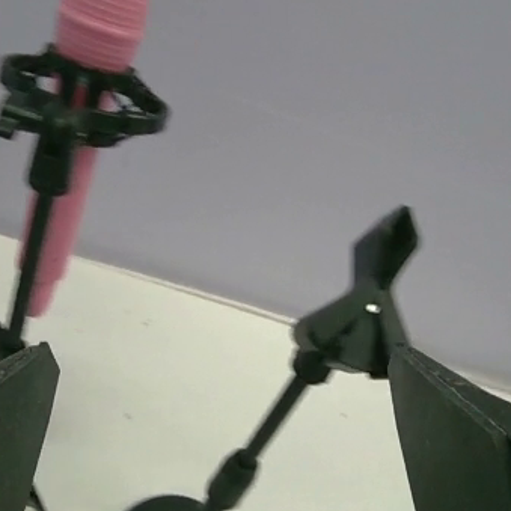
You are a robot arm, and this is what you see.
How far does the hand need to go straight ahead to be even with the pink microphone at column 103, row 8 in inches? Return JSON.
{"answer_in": 8.4}
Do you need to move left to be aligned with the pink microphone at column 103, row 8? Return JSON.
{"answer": true}
